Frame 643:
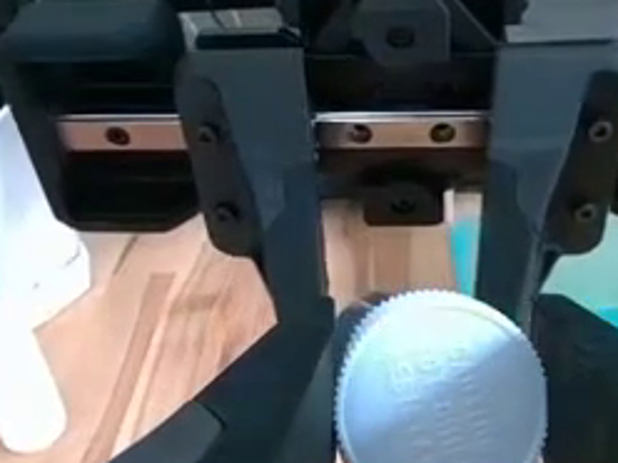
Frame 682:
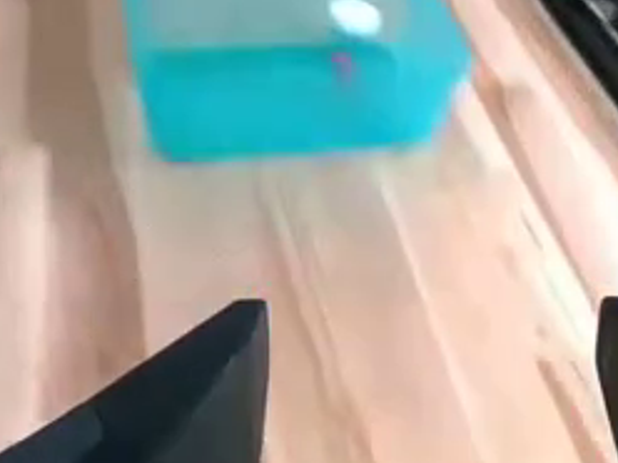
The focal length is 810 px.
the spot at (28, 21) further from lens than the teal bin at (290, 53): Yes.
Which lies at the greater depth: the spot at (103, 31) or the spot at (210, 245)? The spot at (103, 31).
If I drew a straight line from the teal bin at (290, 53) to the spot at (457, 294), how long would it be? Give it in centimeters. 15.1 cm.
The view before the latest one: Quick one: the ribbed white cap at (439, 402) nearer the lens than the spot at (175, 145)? Yes.
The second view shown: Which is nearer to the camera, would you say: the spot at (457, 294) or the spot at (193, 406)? The spot at (193, 406).
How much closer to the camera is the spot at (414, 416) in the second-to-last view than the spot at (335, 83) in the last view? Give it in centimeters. 33.3 cm.
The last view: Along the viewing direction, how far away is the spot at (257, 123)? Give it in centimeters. 43.4 cm.
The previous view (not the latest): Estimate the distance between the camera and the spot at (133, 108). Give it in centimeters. 19.9 cm.
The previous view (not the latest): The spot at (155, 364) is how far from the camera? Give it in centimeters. 46.4 cm.
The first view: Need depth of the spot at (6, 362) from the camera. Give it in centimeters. 40.0 cm.
